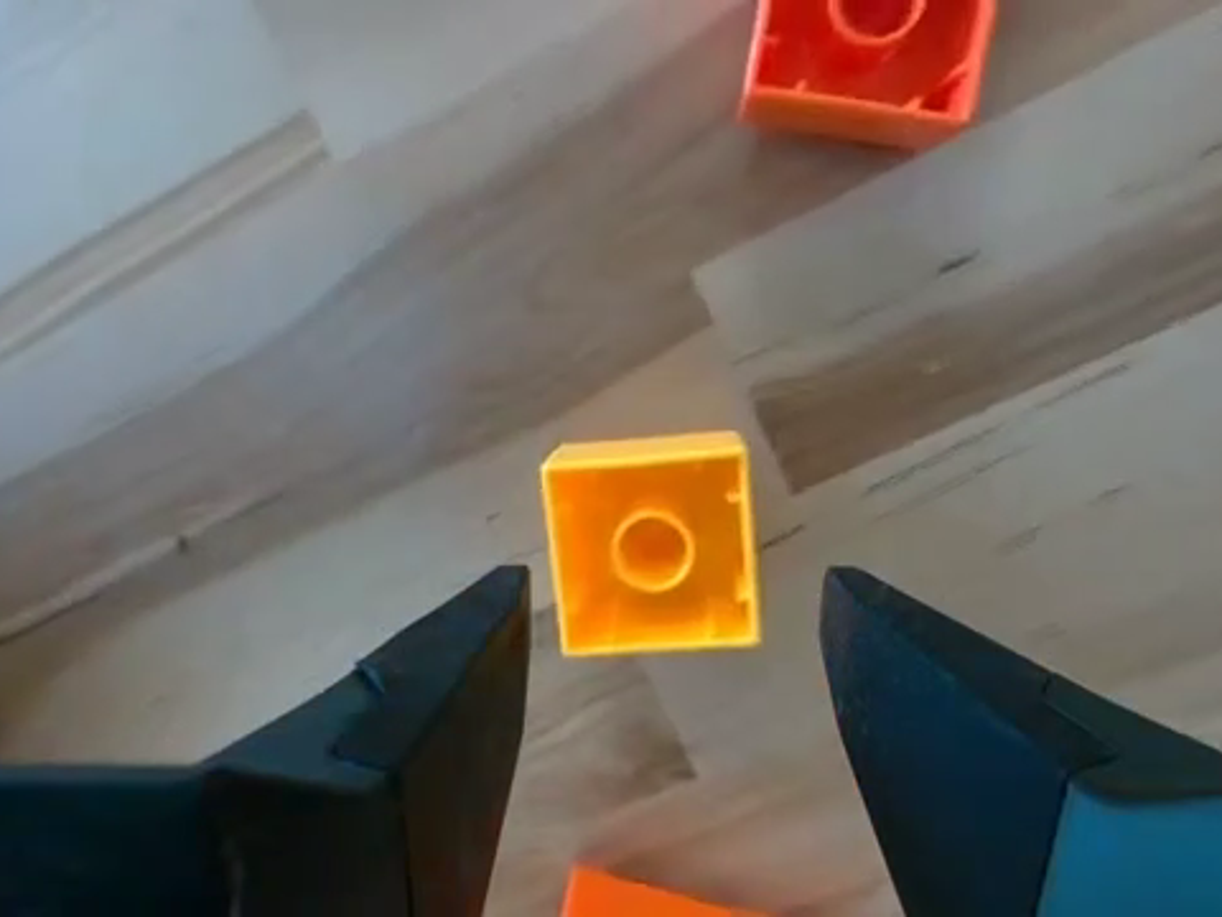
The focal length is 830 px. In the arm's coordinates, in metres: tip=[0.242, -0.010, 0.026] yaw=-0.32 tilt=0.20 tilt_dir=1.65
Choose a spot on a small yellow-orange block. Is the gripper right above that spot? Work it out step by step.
Small yellow-orange block: at (650, 531)
Where the gripper would land: (690, 563)
Error right in the picture ≈ -0.007 m
Error up in the picture ≈ 0.004 m
Picture right, in the arm's axes = (cos(yaw), sin(yaw)) = (cos(-0.32), sin(-0.32)) = (0.949, -0.315)
Picture up, in the arm's axes = (-sin(yaw), cos(yaw)) = (0.315, 0.949)
Move = error right · picture right + error up · picture up = -0.007 · (0.949, -0.315) + 0.004 · (0.315, 0.949) = (-0.005, 0.006) m
Goal = tip + move = (0.242, -0.010) + (-0.005, 0.006) = (0.237, -0.004) m
Length of the move = √((-0.005)² + 0.006²) = 0.008 m
Lined up (within 0.02 m)? 0.008 < 0.02, so yes
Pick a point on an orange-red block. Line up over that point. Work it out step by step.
Orange-red block: at (866, 64)
Where the gripper would land: (690, 563)
Error right in the picture ≈ 0.024 m
Error up in the picture ≈ 0.073 m
Picture right, in the arm's axes = (cos(yaw), sin(yaw)) = (cos(-0.32), sin(-0.32)) = (0.949, -0.315)
Picture up, in the arm's axes = (-sin(yaw), cos(yaw)) = (0.315, 0.949)
Move = error right · picture right + error up · picture up = 0.024 · (0.949, -0.315) + 0.073 · (0.315, 0.949) = (0.046, 0.062) m
Goal = tip + move = (0.242, -0.010) + (0.046, 0.062) = (0.288, 0.052) m
Length of the move = √(0.046² + 0.062²) = 0.077 m
Already lined up (within 0.02 m)? 0.077 ≥ 0.02, so no
